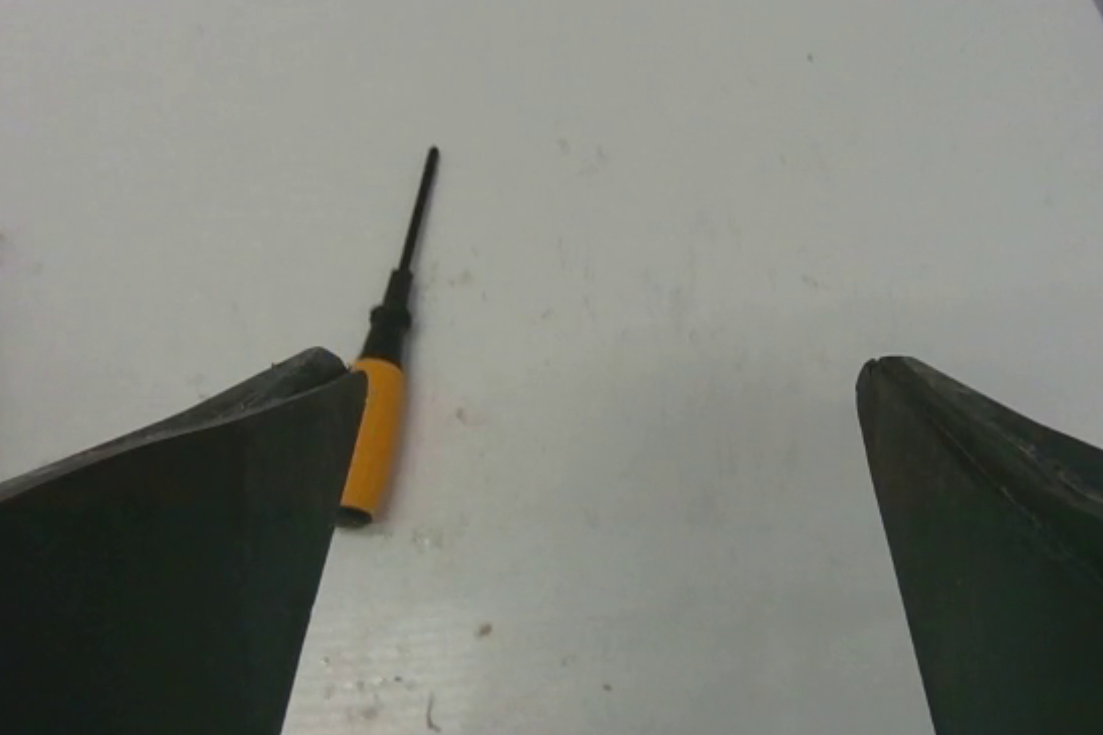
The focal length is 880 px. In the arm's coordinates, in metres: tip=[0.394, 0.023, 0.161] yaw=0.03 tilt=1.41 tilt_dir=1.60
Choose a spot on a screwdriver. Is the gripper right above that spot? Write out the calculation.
Screwdriver: pixel (389, 317)
Spot straight below the gripper: (592, 569)
Gap right in the image ≈ -0.075 m
Gap up in the image ≈ 0.085 m
Image right, in the arm's axes = (cos(yaw), sin(yaw)) = (cos(0.03), sin(0.03)) = (1.000, 0.030)
Image up, in the arm's axes = (-sin(yaw), cos(yaw)) = (-0.030, 1.000)
Move = gap right · image right + gap up · image up = -0.075 · (1.000, 0.030) + 0.085 · (-0.030, 1.000) = (-0.078, 0.083) m
Target = tip + move = (0.394, 0.023) + (-0.078, 0.083) = (0.316, 0.106) m
Length of the move = √((-0.078)² + 0.083²) = 0.114 m
Lined up (within 0.02 m)? 0.114 ≥ 0.02, so no
